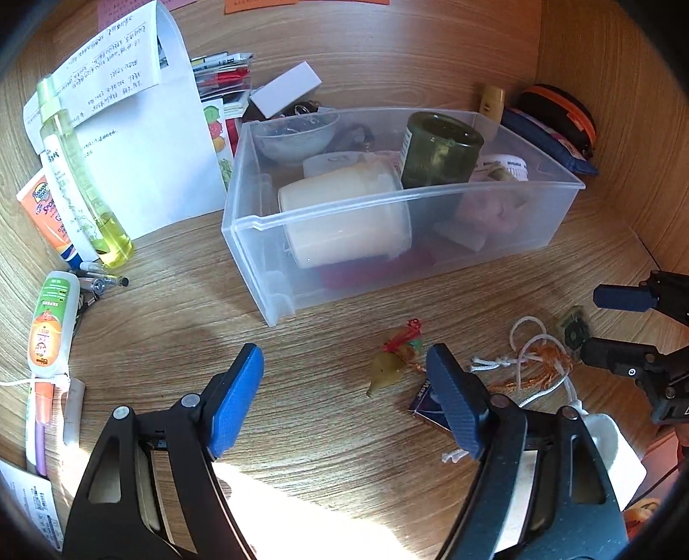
1. Length of the straight line joining point (464, 76) and the white box at (287, 88), in meters? Roughly is fine.
roughly 0.30 metres
2. Taking 0.1 metres as the threshold, is the white box at (287, 88) beyond it from the camera? (Y/N)
Y
3. I need the depth offset of point (216, 208) relative to the cream jar at (345, 216), please. Answer in meters. Roughly is fine.
roughly 0.13 metres
4. Where along the depth axis is the green jar at (439, 151), counting from the camera, in meters? Roughly is fine.
roughly 0.11 metres
5. Range to point (182, 229), in meters? Roughly is fine.
roughly 0.23 metres
6. checking depth order, point (480, 435) or point (349, 263) nearer the camera?
point (480, 435)
7. Given 0.2 metres, is point (256, 221) nearer the camera than that? (Y/N)
Y
8. which one is more distant point (464, 76) or point (261, 317)
point (464, 76)
